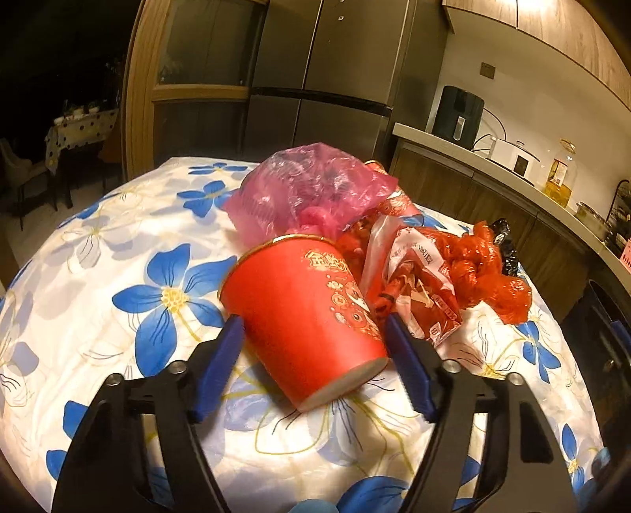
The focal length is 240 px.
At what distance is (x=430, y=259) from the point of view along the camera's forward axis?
5.83 inches

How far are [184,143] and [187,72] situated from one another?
0.36 metres

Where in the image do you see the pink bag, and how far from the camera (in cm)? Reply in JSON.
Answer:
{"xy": [312, 190], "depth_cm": 18.1}

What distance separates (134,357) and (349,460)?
0.420 feet

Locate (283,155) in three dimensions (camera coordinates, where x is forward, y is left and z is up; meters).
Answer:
(0.180, 0.024, 0.081)

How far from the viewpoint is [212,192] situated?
0.29 metres

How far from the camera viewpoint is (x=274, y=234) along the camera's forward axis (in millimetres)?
172

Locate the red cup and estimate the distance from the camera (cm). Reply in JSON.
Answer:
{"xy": [304, 316], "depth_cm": 10.4}

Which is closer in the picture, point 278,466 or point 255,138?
point 278,466

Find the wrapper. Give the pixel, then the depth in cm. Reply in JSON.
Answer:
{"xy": [418, 292], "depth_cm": 13.8}

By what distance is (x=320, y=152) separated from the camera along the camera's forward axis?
0.19m

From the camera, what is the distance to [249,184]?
180mm

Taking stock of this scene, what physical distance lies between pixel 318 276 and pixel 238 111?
1.29 m

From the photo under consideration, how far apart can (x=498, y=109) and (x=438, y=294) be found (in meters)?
1.43

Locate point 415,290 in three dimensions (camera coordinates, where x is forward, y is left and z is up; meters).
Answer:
(0.139, -0.061, -0.019)

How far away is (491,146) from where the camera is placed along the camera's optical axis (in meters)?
0.82

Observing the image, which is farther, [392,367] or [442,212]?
[442,212]

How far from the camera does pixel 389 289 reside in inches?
5.55

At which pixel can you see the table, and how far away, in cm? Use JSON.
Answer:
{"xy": [118, 245], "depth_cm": 16.8}

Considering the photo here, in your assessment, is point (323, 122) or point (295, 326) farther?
point (323, 122)

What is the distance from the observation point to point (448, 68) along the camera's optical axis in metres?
0.91
